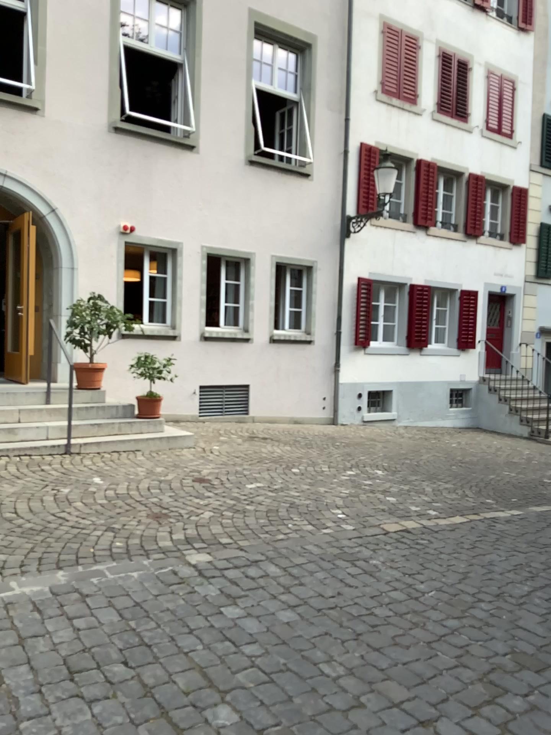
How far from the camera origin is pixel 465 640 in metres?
3.06

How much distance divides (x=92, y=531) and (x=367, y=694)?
99.0 inches

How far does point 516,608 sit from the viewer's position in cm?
349

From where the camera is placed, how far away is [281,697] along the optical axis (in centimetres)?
244

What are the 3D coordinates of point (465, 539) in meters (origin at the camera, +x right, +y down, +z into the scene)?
(1.50, 1.39, 4.83)

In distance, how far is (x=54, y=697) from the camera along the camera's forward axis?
2.33 meters

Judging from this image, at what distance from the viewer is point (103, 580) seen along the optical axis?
3.53 meters

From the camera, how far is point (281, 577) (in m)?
3.80

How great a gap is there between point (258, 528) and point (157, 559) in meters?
1.05

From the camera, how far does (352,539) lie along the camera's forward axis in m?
4.66

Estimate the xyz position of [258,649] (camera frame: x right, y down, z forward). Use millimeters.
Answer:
(-86, 1323, 2826)

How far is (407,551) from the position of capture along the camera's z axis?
4.46 meters

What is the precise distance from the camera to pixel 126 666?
2586 mm

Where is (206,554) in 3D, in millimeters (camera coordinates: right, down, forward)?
(-474, 1277, 4098)
